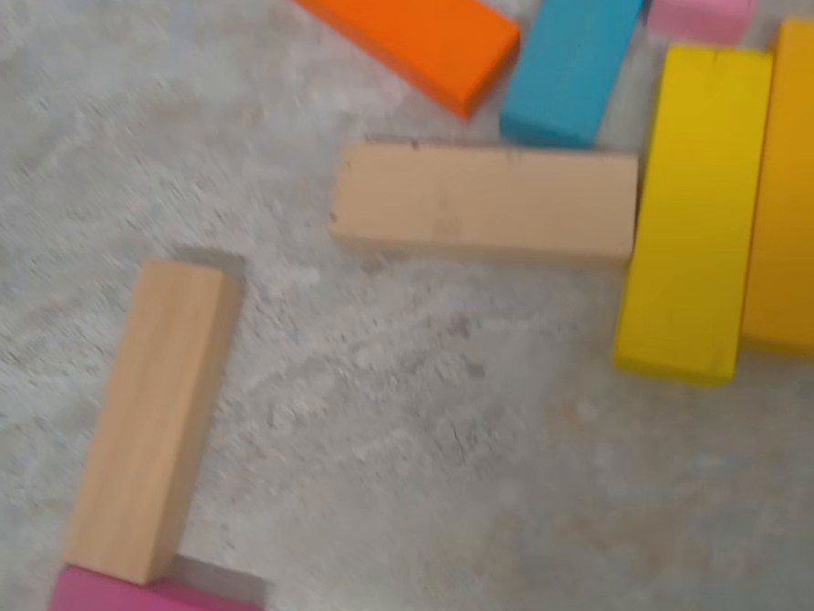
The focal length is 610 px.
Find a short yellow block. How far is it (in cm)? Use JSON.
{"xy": [678, 331], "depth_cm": 16.7}
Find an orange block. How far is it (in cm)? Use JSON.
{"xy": [434, 34], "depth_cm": 20.1}
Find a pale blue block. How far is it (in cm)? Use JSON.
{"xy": [575, 45], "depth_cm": 19.4}
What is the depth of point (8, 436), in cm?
21.2
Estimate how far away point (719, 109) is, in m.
0.180
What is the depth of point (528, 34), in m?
0.211
